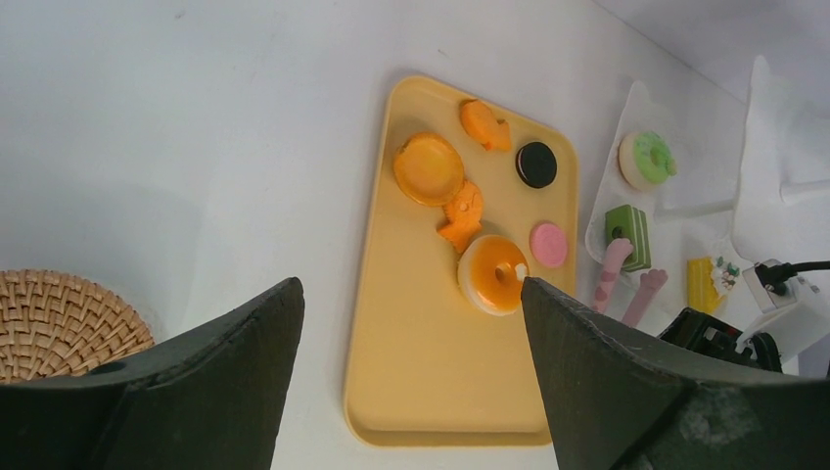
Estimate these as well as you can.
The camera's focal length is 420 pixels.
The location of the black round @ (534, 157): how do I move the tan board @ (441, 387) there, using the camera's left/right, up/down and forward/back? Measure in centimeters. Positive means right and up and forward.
[+9.8, +20.5, +7.6]
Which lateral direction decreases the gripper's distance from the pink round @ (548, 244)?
right
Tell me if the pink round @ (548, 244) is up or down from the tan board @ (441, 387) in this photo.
up
